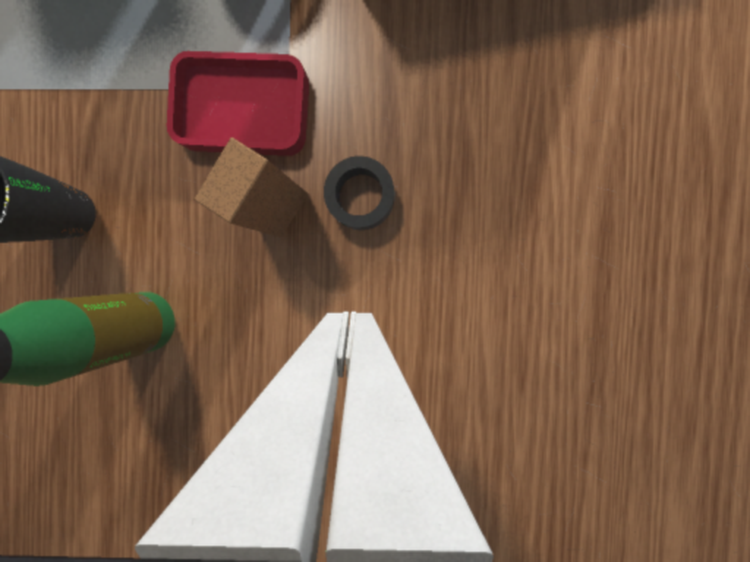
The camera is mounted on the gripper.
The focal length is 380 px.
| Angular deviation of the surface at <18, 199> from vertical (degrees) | 4 |
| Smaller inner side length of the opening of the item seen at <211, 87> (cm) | 6 |
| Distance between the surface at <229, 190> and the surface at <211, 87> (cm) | 13 |
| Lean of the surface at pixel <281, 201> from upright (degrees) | 0 |
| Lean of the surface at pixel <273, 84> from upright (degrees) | 90 |
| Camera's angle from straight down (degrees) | 4 |
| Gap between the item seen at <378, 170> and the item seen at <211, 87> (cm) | 3 |
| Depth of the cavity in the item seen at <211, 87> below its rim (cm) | 1 |
